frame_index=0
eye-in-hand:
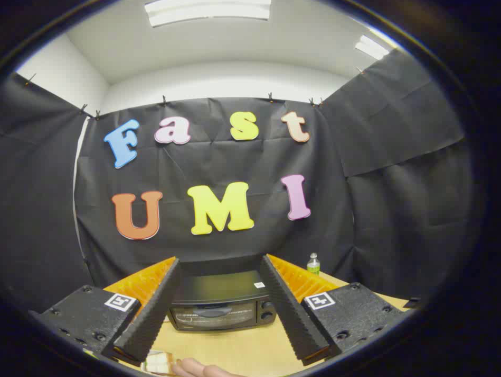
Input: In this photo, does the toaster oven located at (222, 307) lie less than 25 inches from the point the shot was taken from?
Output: yes
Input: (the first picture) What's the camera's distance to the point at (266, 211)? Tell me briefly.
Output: Looks like 40.3 inches.
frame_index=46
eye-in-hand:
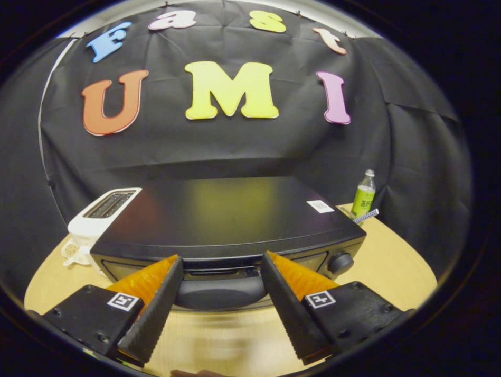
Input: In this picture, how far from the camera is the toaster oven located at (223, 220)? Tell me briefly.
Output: I'd say 7.9 inches.
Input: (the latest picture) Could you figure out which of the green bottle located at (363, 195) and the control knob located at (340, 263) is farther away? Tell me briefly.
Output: The green bottle is farther.
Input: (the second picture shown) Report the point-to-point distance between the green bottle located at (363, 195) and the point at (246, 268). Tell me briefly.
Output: That's roughly 18.2 inches.
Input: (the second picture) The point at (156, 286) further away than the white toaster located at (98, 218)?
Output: no
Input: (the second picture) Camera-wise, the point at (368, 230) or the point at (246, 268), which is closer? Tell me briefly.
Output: Going with the point at (246, 268).
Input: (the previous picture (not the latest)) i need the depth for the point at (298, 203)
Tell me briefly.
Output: Roughly 41.9 inches.
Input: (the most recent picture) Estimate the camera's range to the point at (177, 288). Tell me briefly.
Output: The point at (177, 288) sits about 4.1 inches away.
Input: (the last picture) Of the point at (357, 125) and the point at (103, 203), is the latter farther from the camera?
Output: no
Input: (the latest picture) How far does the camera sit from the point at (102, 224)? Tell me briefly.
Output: About 8.2 inches.
